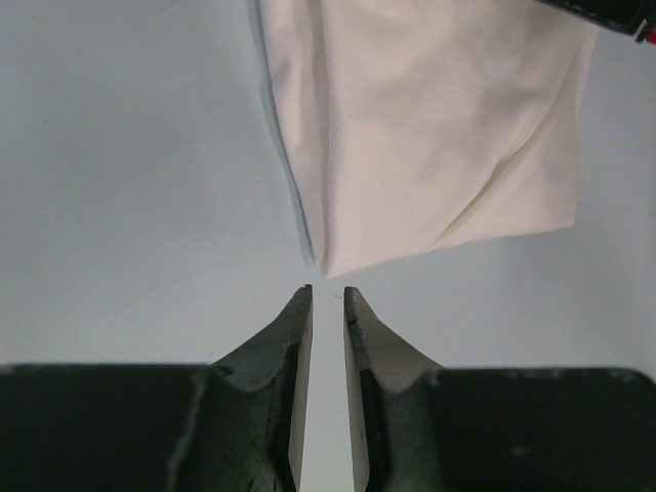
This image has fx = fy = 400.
For this image, is the spot at pixel <330, 198> less than 0.4 m away from the camera?
A: No
B: Yes
-> B
What's the distance to the spot at pixel <263, 361> from the camera position?
A: 0.349 m
B: 0.082 m
C: 0.133 m
D: 0.215 m
-> B
Camera distance of the spot at pixel <344, 38>?
A: 0.128 m
B: 0.277 m
C: 0.188 m
-> C
Say the depth of the spot at pixel <202, 167>.
A: 0.209 m
B: 0.434 m
C: 0.901 m
D: 1.869 m
-> A
Looking at this photo, is the spot at pixel <194, 204> or the spot at pixel <589, 319> farther from where the picture was taken?
A: the spot at pixel <589, 319>
B: the spot at pixel <194, 204>
-> A
What's the depth of the spot at pixel <100, 340> in this frame?
A: 0.389 m
B: 0.123 m
C: 0.219 m
D: 0.690 m
-> C
